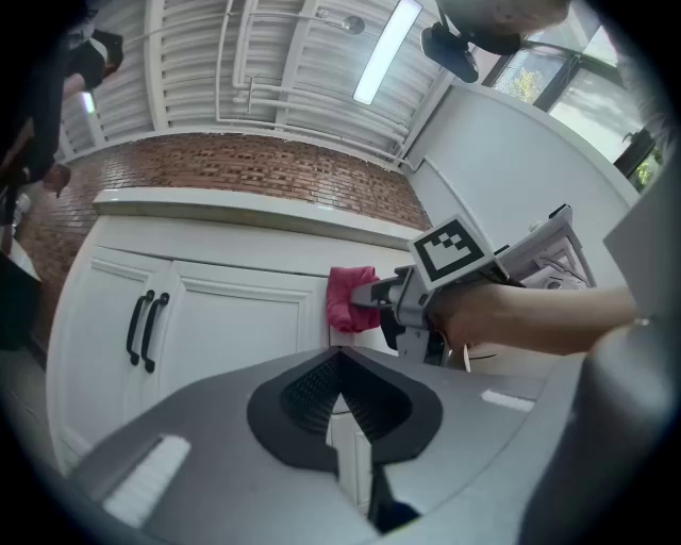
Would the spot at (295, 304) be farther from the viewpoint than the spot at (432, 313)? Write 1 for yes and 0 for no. 1
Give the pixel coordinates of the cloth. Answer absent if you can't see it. (345, 297)
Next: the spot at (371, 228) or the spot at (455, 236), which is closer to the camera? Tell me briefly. The spot at (455, 236), it seems.
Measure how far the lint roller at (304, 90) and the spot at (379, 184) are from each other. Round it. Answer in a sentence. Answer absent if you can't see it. absent
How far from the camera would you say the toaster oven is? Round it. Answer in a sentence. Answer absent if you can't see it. absent
